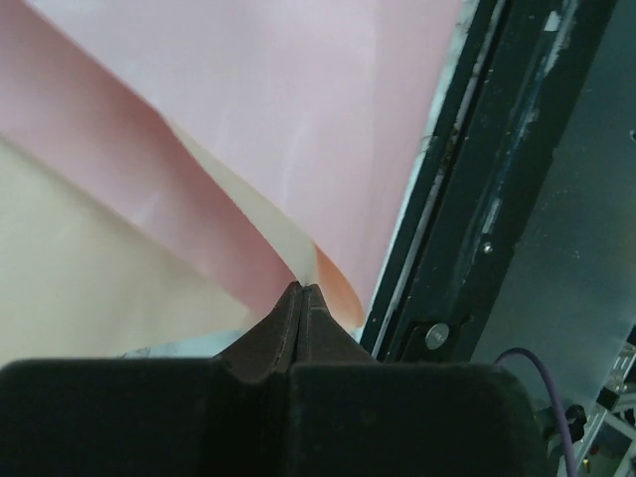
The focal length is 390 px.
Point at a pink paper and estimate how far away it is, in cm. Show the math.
Location: (67, 111)
Opposite edges: (99, 199), (163, 121)
Apparent span = √((163 - 99)² + (199 - 121)²) = 101 px
True span ≈ 5.6 cm
Distance = focal length · true span / apparent span = 390 · 5.6 / 101 = 21.6 cm
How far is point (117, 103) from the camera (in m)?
0.207
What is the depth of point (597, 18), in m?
0.351
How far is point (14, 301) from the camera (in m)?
0.214
